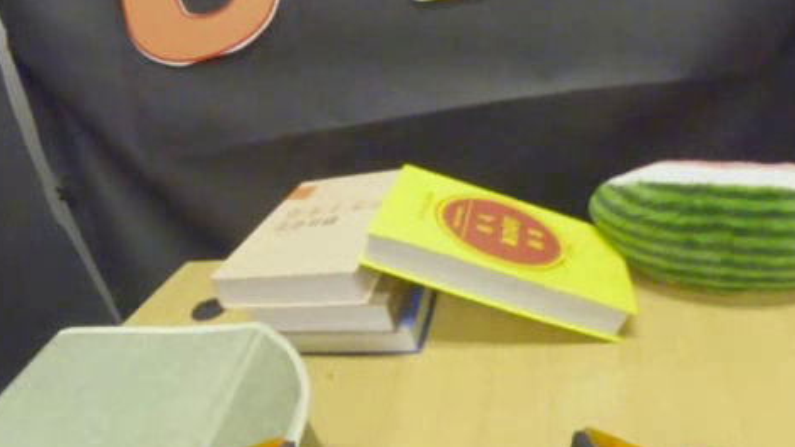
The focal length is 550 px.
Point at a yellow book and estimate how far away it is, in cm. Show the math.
Pixel: (503, 253)
Edges: (376, 212), (634, 294)
Apparent size = sqrt((634 - 376)^2 + (294 - 212)^2) = 271 px
True size ≈ 27.7 cm
Distance from the camera = focal length * true size / apparent size = 550 * 27.7 / 271 = 56.2 cm
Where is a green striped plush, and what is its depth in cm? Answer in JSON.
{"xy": [714, 224], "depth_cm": 49.8}
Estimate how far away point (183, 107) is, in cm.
83.5
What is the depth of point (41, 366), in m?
0.32
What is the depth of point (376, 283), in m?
0.54
